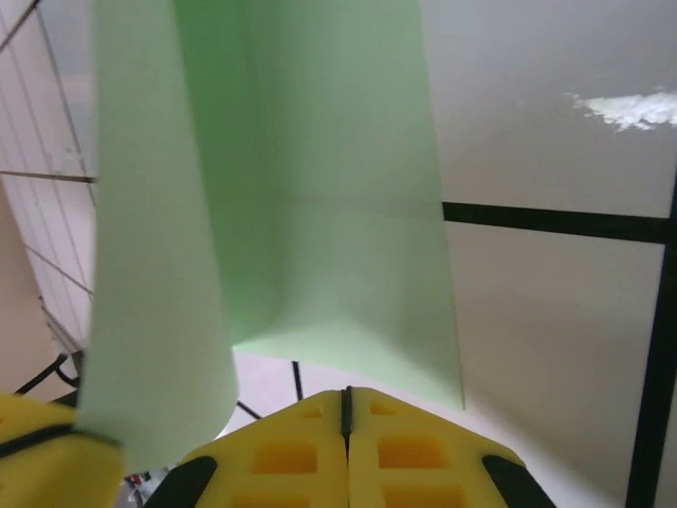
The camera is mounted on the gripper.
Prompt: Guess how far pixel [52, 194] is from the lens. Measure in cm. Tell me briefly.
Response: In this image, the depth of pixel [52, 194] is roughly 35.4 cm.

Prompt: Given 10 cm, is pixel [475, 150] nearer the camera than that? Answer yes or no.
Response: Yes.

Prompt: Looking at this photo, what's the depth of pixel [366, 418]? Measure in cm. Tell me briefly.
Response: Along the camera's viewing axis, pixel [366, 418] is 7.5 cm out.

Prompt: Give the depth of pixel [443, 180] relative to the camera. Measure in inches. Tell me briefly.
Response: The distance between the lens and pixel [443, 180] is 3.3 in.

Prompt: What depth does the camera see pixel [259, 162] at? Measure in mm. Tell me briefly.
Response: The range from the camera to pixel [259, 162] is 127 mm.

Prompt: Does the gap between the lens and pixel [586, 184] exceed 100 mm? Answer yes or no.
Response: No.

